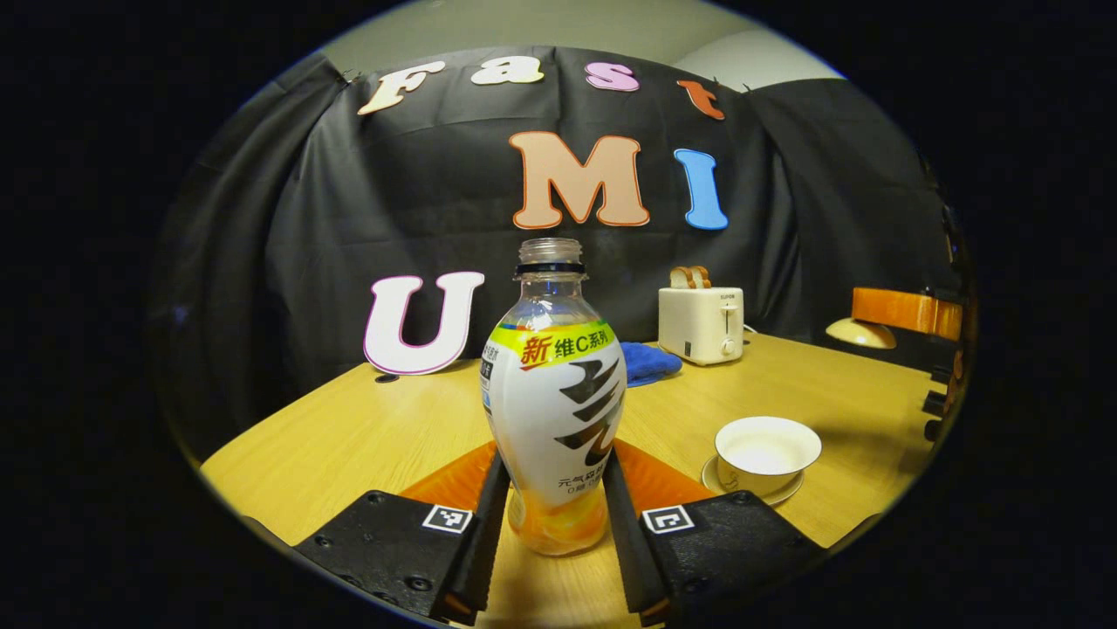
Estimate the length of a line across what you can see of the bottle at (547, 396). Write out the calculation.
Real span ≈ 5.2 cm
Endpoints: (482, 396), (623, 396)
Apparent span = 623 − 482 = 141 px
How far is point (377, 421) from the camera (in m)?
0.30
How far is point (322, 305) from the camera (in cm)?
54.0
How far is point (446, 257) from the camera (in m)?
0.63
